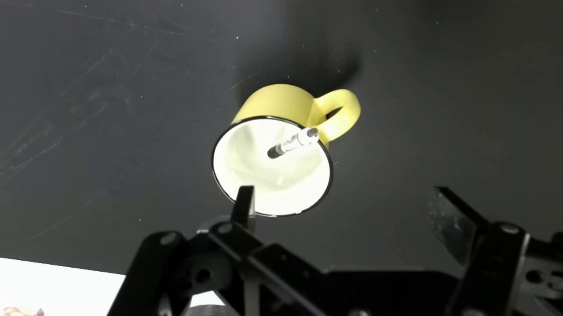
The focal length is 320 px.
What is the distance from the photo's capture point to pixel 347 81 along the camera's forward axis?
301 mm

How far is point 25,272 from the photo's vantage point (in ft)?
1.820

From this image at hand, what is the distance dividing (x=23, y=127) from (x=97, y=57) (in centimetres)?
14.7

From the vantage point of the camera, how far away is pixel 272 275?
0.084 m

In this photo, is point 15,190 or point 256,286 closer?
point 256,286

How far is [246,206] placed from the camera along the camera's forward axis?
0.436 ft

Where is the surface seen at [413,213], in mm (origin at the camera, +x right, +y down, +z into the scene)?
(155, 64, 383)

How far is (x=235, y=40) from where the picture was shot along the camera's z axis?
290 millimetres

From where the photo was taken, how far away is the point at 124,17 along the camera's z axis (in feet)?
0.956

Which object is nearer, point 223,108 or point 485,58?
point 485,58

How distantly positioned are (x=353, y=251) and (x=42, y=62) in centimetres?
41.6

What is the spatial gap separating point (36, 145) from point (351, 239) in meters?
0.405

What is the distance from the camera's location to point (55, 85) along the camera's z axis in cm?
33.9

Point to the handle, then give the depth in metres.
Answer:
(349, 109), 0.246 metres

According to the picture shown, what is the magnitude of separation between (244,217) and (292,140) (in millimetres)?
117

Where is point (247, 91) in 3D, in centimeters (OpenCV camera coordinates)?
(-3.5, -6.7, 31.7)

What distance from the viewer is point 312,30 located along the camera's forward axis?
0.279 metres

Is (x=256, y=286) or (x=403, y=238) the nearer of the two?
(x=256, y=286)
